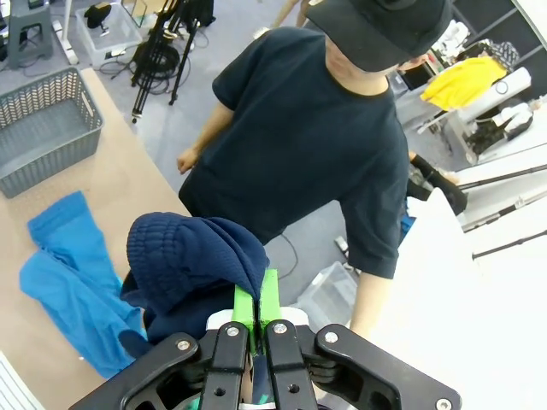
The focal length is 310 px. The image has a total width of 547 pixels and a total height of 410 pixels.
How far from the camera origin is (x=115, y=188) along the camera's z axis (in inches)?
27.75

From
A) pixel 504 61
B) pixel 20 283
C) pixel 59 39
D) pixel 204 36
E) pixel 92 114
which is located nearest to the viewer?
pixel 20 283

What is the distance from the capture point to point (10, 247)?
0.519m

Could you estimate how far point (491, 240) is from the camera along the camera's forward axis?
230.7 centimetres

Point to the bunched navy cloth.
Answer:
(189, 251)

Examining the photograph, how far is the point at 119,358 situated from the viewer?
0.521 metres

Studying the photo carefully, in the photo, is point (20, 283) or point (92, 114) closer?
point (20, 283)

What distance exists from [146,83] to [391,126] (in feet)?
4.818

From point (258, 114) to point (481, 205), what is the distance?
3.342 meters

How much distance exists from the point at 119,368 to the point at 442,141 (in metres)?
4.775

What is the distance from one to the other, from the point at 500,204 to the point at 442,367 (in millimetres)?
2441

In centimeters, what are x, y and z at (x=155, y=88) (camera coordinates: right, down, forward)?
(-79.7, -84.3, 188.2)

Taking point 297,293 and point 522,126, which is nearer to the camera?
point 297,293

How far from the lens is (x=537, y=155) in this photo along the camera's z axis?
259.3cm

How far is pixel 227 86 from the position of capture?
66.3 cm

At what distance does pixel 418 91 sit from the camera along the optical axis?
2.273 meters

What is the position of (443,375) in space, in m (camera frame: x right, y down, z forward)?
(0.791, 0.755, 1.156)

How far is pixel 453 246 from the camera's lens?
146.6 cm
